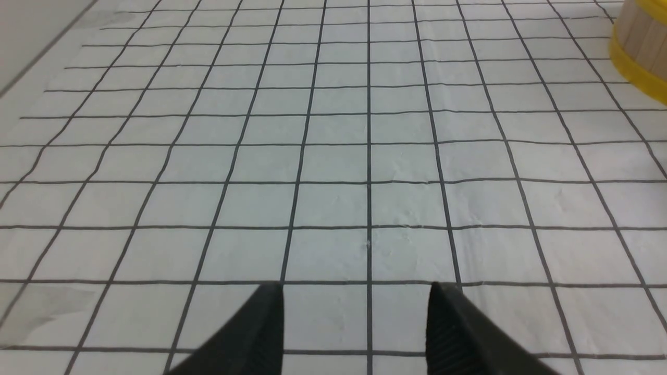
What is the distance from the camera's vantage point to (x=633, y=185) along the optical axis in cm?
29.8

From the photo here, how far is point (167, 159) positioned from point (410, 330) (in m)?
0.206

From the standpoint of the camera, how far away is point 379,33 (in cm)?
46.1

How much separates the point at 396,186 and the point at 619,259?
13.0 centimetres

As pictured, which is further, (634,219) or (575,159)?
(575,159)

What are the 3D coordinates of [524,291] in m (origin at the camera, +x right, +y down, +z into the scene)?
(0.097, 0.051, 0.243)

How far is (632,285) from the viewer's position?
243 mm

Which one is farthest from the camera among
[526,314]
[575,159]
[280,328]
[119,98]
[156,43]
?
[156,43]

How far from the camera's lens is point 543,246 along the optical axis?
0.264 metres

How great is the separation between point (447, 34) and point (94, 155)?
1.077 ft

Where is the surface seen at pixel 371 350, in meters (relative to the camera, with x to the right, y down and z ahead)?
(0.016, 0.074, 0.222)

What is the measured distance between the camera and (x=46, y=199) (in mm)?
303

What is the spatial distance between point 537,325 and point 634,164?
0.154m

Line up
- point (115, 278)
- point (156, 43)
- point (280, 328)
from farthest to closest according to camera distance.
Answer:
point (156, 43), point (115, 278), point (280, 328)

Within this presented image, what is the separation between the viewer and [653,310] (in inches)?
9.17

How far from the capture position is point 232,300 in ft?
0.801

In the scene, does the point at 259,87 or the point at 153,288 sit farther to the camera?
the point at 259,87

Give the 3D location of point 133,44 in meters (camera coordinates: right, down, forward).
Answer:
(-0.197, -0.144, 0.458)

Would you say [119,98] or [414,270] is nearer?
[414,270]

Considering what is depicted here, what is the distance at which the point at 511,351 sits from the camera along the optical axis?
3.28 inches

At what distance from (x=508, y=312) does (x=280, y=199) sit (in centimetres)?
14.7

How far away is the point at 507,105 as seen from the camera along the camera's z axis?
1.198 ft

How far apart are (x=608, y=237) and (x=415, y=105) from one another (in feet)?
0.546
